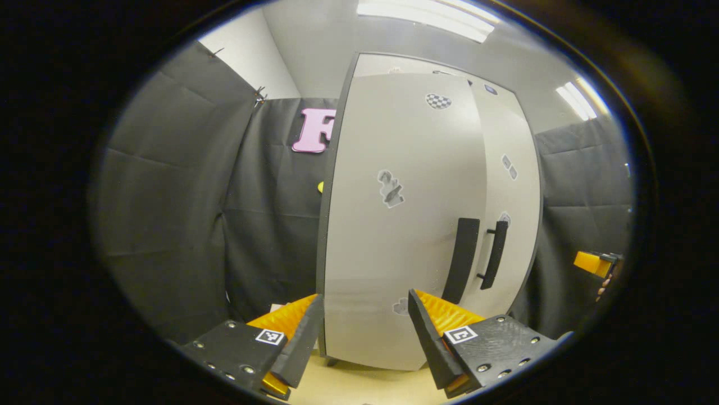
Prompt: camera to the spot at pixel (273, 252) distance pls
Response: 822 mm.

Prompt: Work out how far the spot at pixel (288, 214) is from the spot at pixel (280, 154).
Response: The distance is about 380 mm.

Prompt: Is it more than 1000 mm from the camera to the spot at pixel (281, 214)? Return a boolean.
Response: False

Prompt: Distance of the spot at pixel (247, 296) from the lens?
Response: Close to 754 mm.

Prompt: So how far away from us is the spot at pixel (280, 154) in this picture?
Response: About 889 mm.

Prompt: what's the real distance the spot at pixel (227, 263) to the spot at pixel (281, 214)
Response: The distance is about 466 mm.

